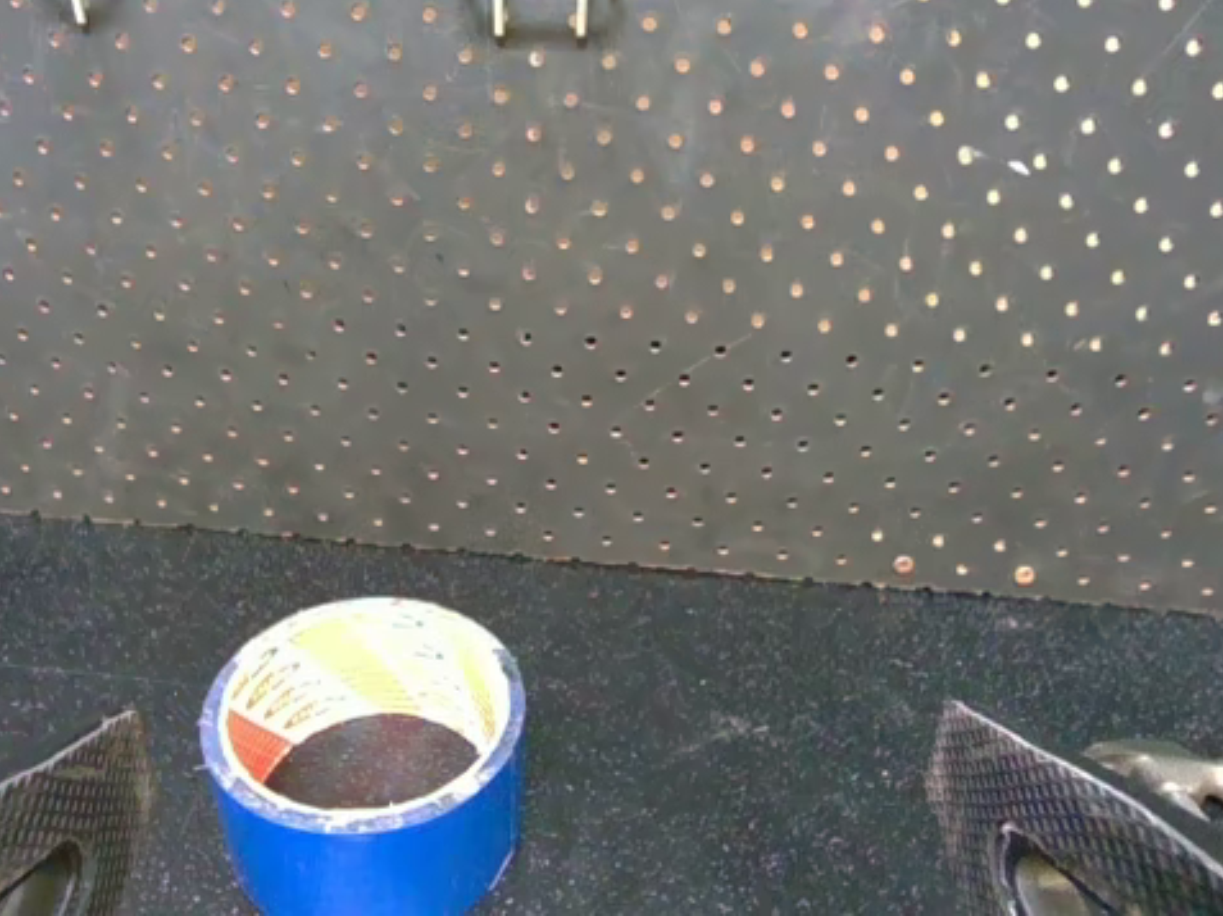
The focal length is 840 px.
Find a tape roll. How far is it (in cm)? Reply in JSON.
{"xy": [360, 660], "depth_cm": 27.6}
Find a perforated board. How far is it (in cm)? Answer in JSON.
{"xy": [821, 286], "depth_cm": 31.4}
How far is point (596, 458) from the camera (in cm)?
35.6
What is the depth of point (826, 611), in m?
0.355
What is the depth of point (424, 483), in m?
0.372
